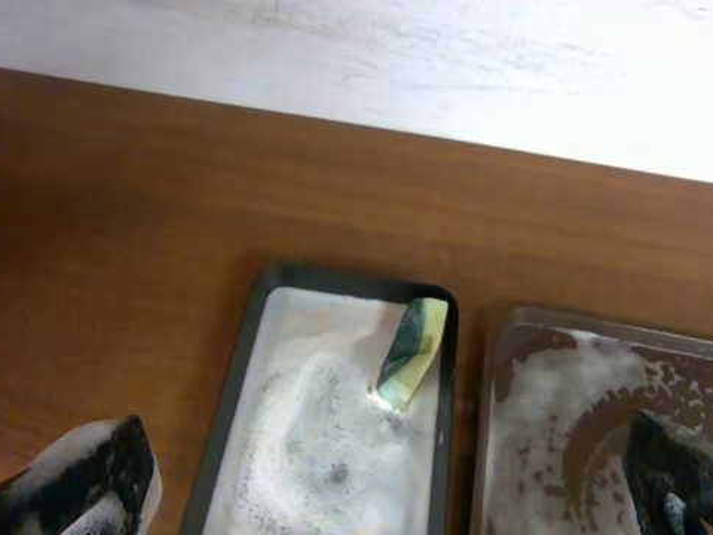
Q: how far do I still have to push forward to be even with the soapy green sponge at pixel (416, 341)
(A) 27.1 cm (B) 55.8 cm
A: (A) 27.1 cm
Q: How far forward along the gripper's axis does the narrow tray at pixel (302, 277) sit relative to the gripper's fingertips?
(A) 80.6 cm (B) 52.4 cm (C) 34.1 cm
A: (C) 34.1 cm
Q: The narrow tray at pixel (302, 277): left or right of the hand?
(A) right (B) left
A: (B) left
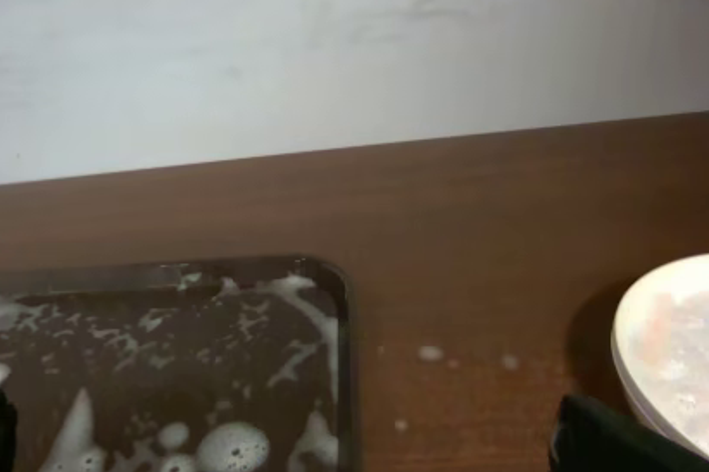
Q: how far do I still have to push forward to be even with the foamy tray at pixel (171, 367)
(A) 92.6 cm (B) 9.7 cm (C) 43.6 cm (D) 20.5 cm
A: (D) 20.5 cm
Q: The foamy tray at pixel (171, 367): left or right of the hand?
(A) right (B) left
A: (B) left
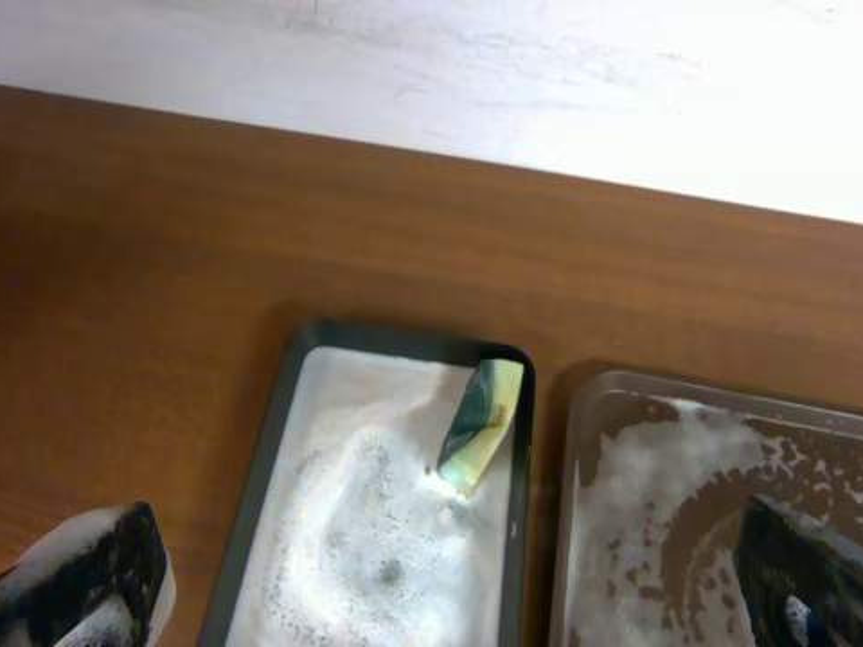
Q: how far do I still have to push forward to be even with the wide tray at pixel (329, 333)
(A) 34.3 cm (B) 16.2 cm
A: (A) 34.3 cm
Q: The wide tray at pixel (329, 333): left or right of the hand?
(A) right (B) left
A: (B) left
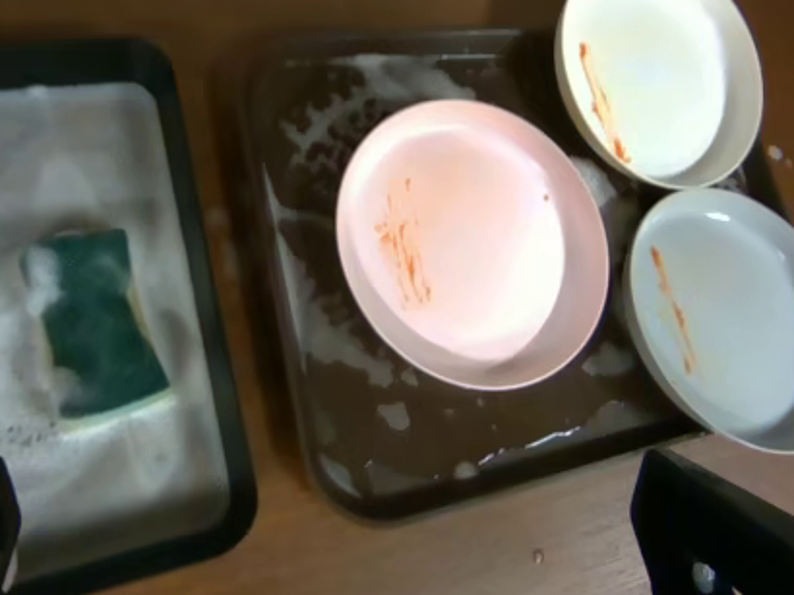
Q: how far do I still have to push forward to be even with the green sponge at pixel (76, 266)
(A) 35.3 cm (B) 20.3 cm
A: (B) 20.3 cm
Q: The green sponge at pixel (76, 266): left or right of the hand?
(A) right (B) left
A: (B) left
